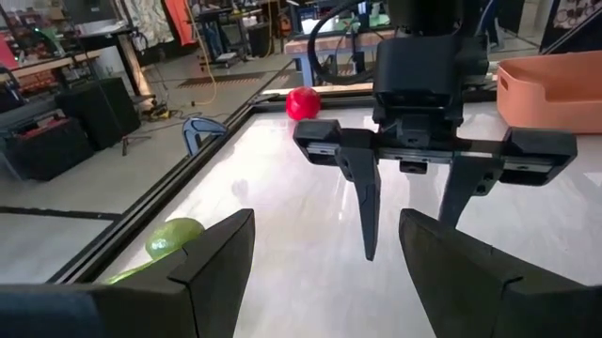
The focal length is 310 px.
point 119,60 farther than point 232,130 by: 3.0 m
point 509,28 ↔ point 448,194 distance: 4.7 m
depth to point 66,42: 3.0 m
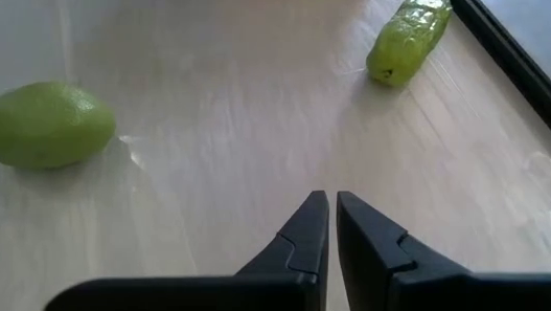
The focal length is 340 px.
point 361,222 ↔ point 510,198 distance: 0.2 m
depth to point 510,198: 0.2 m
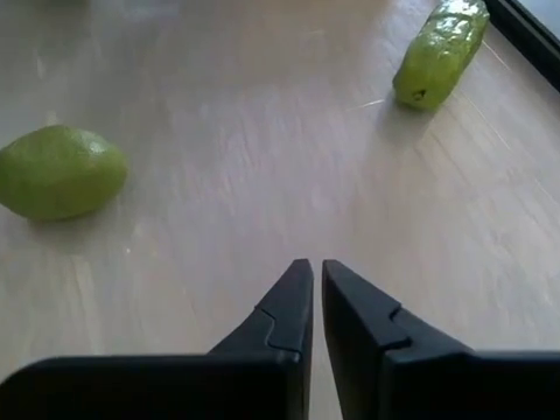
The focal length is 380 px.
point 533,202 ↔ point 436,295 distance: 0.1 m
depth to point 436,295: 0.2 m
